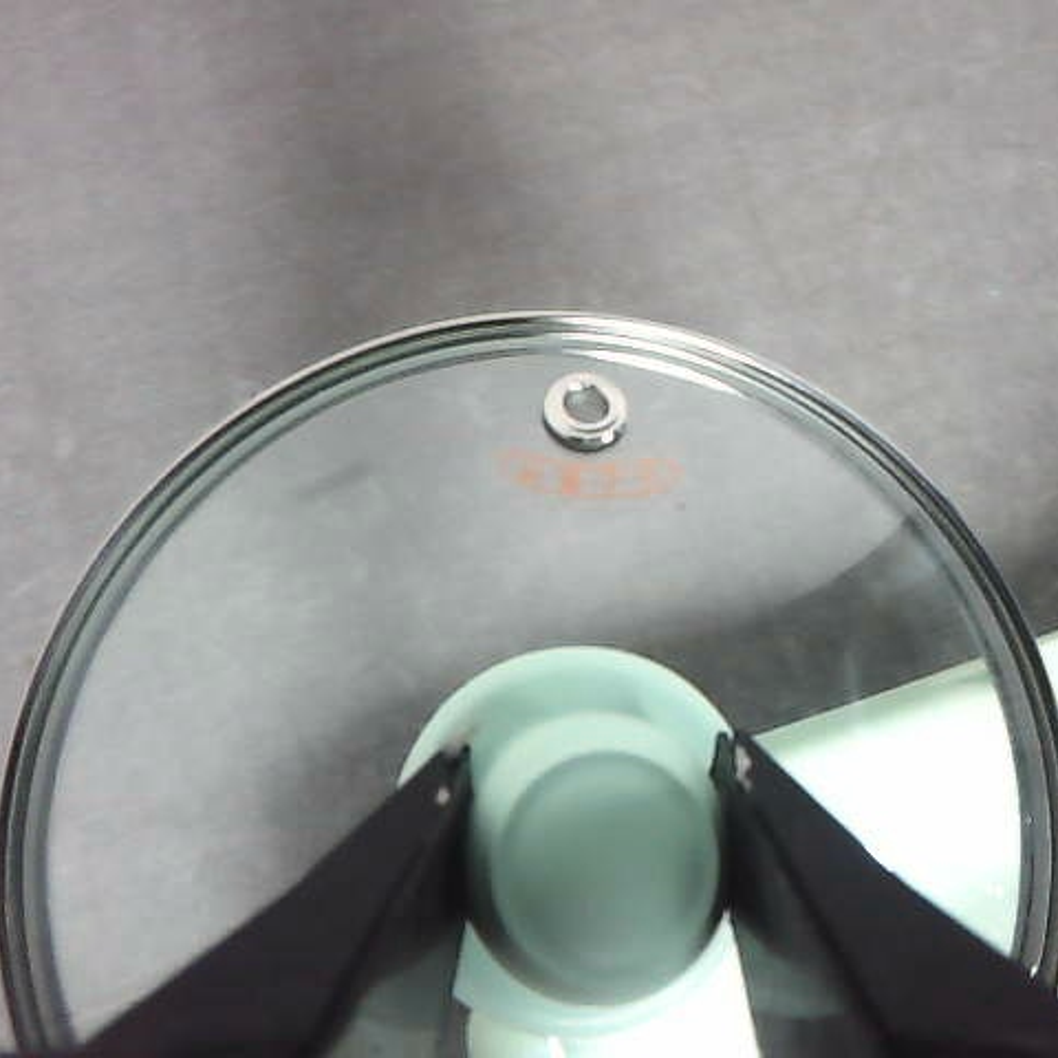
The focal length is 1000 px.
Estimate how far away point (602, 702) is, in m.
0.111
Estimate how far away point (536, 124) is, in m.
0.400
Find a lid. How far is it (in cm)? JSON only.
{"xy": [470, 494], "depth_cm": 34.1}
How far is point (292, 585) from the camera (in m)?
0.344
